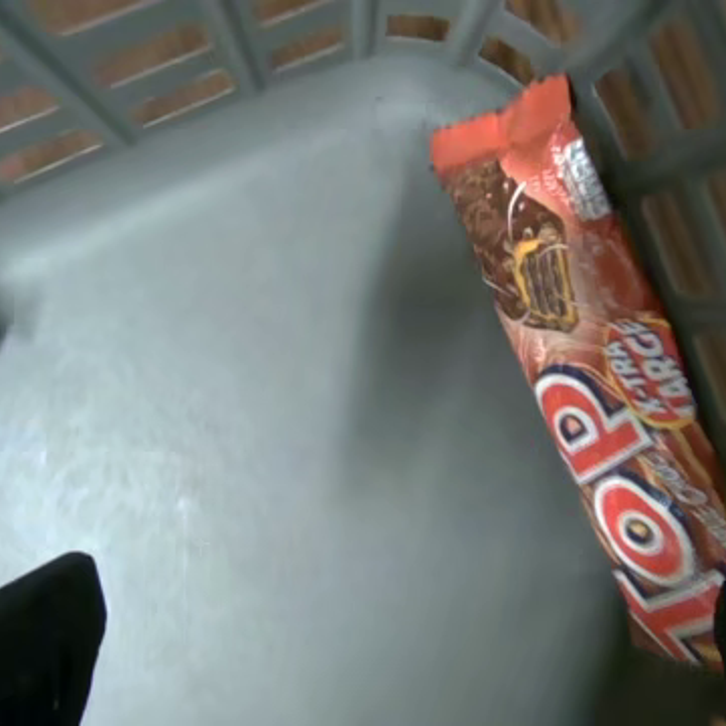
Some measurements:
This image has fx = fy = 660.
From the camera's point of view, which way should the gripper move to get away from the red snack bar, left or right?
Left.

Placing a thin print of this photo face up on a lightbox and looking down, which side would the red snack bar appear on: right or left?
Right.

